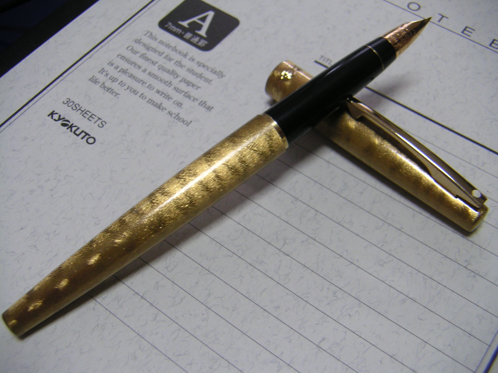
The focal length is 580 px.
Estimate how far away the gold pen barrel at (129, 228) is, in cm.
12.7
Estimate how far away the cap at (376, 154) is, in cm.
14.3
